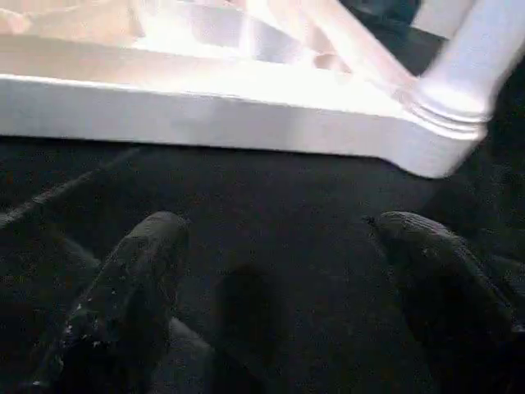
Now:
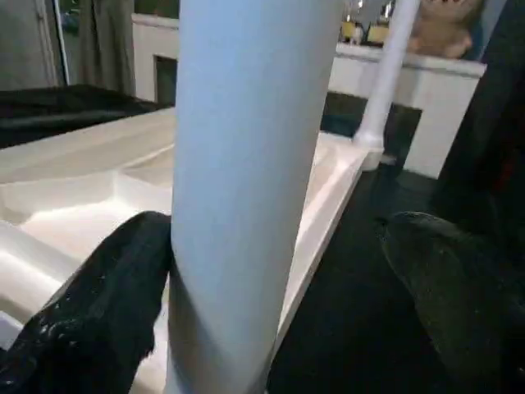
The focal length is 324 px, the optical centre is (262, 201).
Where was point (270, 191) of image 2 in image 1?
moved
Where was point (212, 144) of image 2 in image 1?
moved
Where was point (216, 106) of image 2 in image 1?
moved
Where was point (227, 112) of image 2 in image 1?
moved
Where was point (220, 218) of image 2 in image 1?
moved
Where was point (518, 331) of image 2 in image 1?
on the gripper
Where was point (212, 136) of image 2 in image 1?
moved
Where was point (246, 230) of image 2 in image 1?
moved
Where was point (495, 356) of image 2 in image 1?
on the gripper
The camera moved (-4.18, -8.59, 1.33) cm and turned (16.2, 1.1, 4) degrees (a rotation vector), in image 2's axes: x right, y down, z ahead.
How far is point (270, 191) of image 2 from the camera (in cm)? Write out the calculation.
In image 1: it moved, so can't triangulate
Depth ~ 5.8 cm
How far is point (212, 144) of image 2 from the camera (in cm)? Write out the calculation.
In image 1: it moved, so can't triangulate
Depth ~ 5.5 cm
